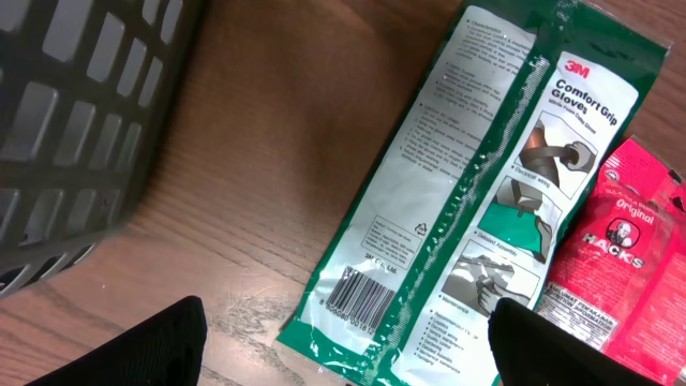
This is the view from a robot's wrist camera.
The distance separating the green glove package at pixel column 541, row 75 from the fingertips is 21.3 cm.
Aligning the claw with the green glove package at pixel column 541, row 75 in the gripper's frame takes 12.9 cm to the right and 4.4 cm up.
